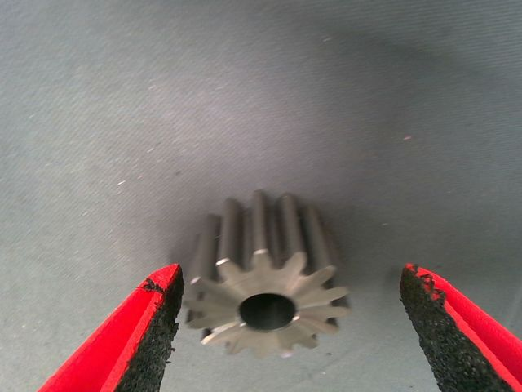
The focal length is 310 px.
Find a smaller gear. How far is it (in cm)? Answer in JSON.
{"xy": [263, 287], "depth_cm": 7.6}
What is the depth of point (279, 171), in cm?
8.8
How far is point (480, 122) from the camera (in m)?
0.084
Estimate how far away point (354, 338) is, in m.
0.131
